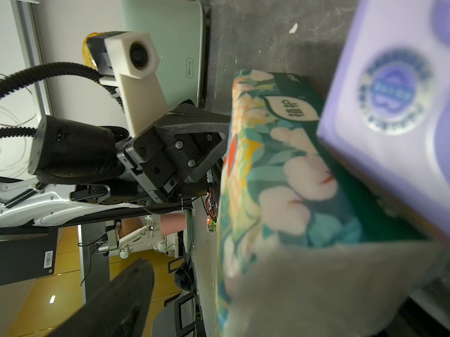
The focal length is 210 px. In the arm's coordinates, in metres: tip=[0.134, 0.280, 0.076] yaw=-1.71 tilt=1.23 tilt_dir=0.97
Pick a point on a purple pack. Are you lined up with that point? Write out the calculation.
Purple pack: pixel (438, 119)
Where the gripper would land, going straight down: (270, 263)
Offset right in the picture ≈ 0.066 m
Offset up in the picture ≈ 0.057 m
Picture right, in the arm's axes = (cos(yaw), sin(yaw)) = (cos(-1.71), sin(-1.71)) = (-0.139, -0.990)
Picture up, in the arm's axes = (-sin(yaw), cos(yaw)) = (0.990, -0.139)
Move = offset right × picture right + offset up × picture up = 0.066 × (-0.139, -0.990) + 0.057 × (0.990, -0.139) = (0.047, -0.073) m
Goal = tip + move = (0.134, 0.280) + (0.047, -0.073) = (0.181, 0.207) m
Distance to move = √(0.047² + (-0.073)²) = 0.087 m
Lined up (within 0.02 m)? 0.087 ≥ 0.02, so no
